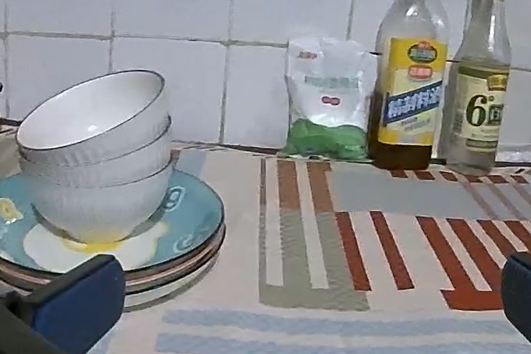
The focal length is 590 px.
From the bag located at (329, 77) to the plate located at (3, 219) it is 43.1 cm.
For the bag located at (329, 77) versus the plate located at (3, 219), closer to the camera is the plate.
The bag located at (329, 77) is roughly 10.1 cm across.
